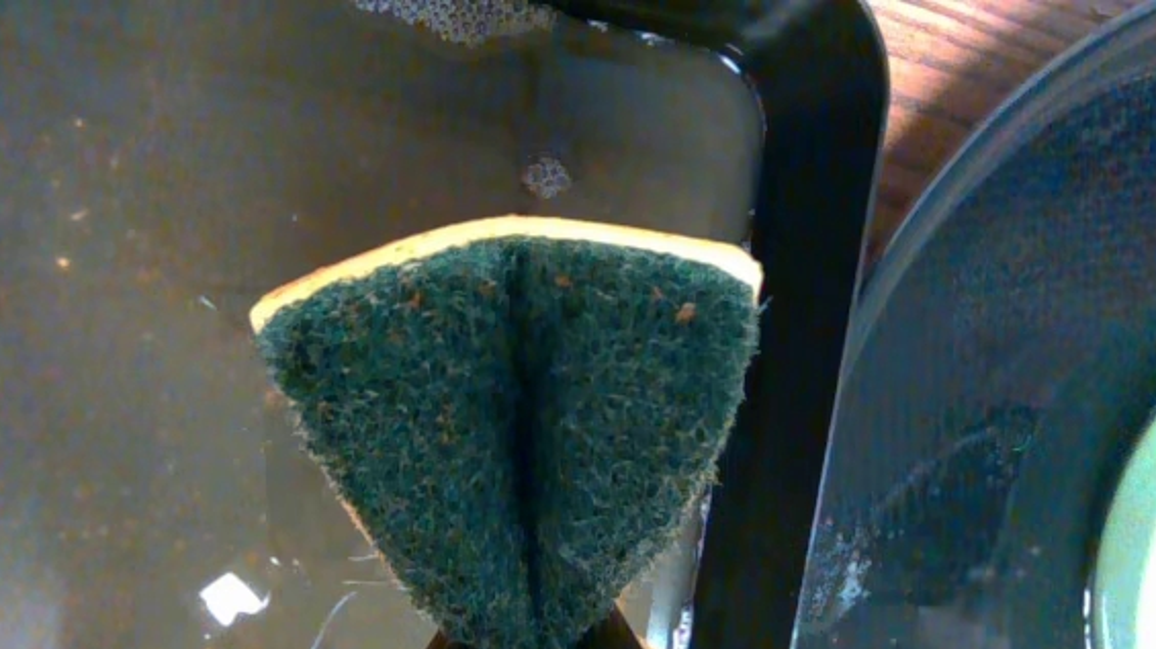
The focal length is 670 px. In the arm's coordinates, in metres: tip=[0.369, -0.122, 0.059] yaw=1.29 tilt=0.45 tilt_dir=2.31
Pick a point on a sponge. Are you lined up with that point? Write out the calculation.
Sponge: at (518, 433)
Going straight down, the gripper lands at: (528, 605)
Gap right in the picture ≈ -0.005 m
Gap up in the picture ≈ 0.029 m
Picture right, in the arm's axes = (cos(yaw), sin(yaw)) = (cos(1.29), sin(1.29)) = (0.277, 0.961)
Picture up, in the arm's axes = (-sin(yaw), cos(yaw)) = (-0.961, 0.277)
Move = gap right · picture right + gap up · picture up = -0.005 · (0.277, 0.961) + 0.029 · (-0.961, 0.277) = (-0.029, 0.003) m
New position = tip + move = (0.369, -0.122) + (-0.029, 0.003) = (0.340, -0.119) m
Length of the move = √((-0.029)² + 0.003²) = 0.029 m
Lined up (within 0.02 m)? 0.029 ≥ 0.02, so no
